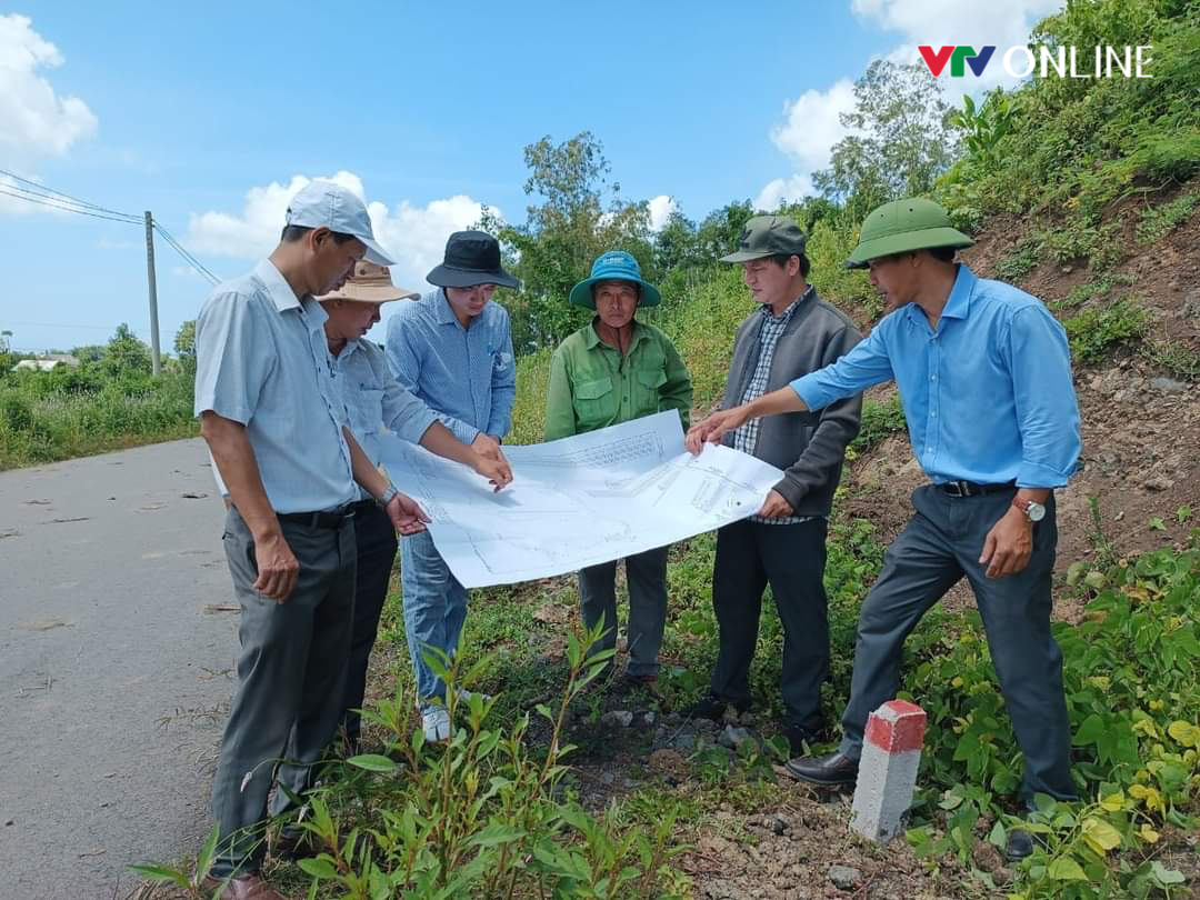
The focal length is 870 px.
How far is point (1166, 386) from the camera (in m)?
5.38
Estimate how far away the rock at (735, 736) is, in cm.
349.2
